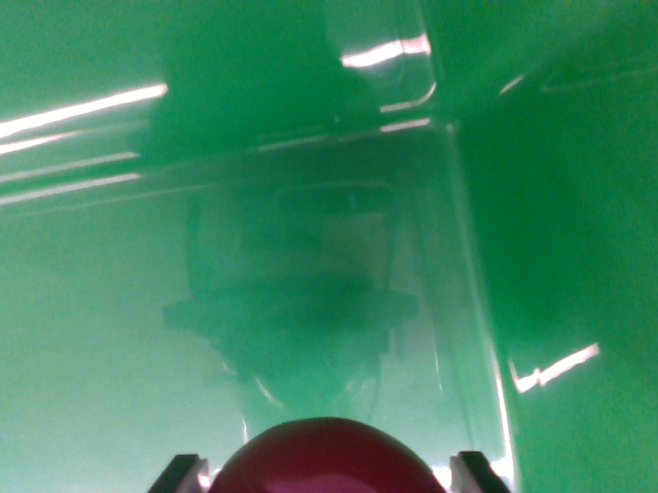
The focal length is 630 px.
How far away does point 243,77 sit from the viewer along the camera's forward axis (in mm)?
196

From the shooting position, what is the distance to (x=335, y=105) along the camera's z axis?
0.21m

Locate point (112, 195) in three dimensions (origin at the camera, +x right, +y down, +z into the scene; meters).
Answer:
(-0.074, -0.019, 0.210)

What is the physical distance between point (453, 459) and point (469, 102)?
0.12m

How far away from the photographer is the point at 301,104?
0.21m

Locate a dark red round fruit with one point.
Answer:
[327, 459]

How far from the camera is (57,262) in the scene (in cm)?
21.0

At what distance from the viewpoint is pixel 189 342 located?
21.7 cm

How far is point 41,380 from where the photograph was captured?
0.21 meters

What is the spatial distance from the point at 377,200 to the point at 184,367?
88mm

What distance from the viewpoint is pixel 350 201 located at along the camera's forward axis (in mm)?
217

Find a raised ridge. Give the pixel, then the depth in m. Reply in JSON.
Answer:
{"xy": [292, 144], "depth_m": 0.214}

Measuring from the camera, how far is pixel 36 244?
209 millimetres

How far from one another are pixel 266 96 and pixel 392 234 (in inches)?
2.49

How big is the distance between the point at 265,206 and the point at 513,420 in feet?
0.38

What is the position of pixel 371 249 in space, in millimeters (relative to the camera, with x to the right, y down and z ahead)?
(13, -2, 219)
